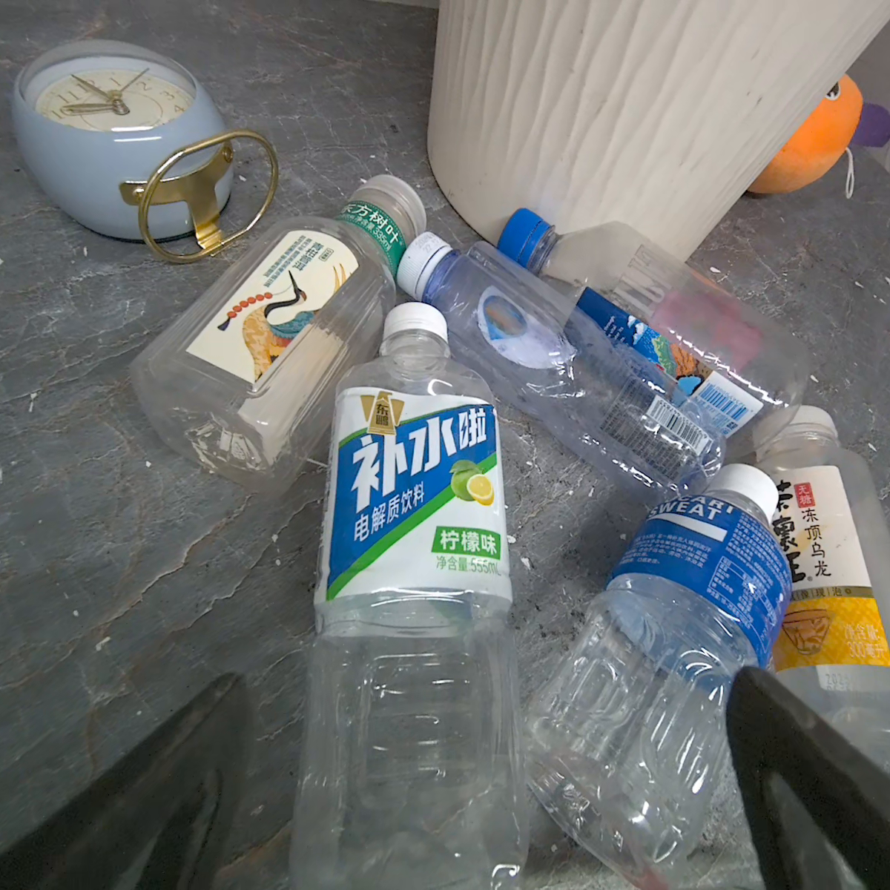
In the camera's view, which way would the green-white labelled bottle at (413, 523) need to slide to line up with the blue-labelled bottle at (691, 594): right or left?
Right
If the camera swivels sideways, in which direction, right or left, does the blue-labelled bottle at (691, 594) get centred before it is lost?
Right
